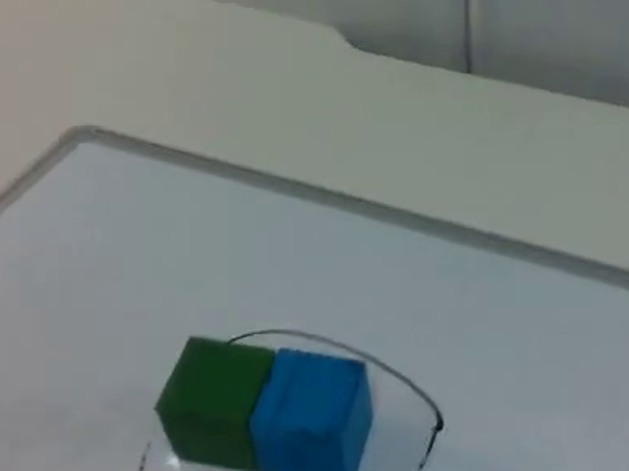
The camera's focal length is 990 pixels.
> For a grab at the centre of this view, which way would the grab be too far relative to the green cube seen at (215,382), right or left?
A: left B: right
B: right
> Splitting the photo down the middle, which half would be wrong to throw away if the green cube seen at (215,382) is needed, left or right?
A: left B: right
A: left
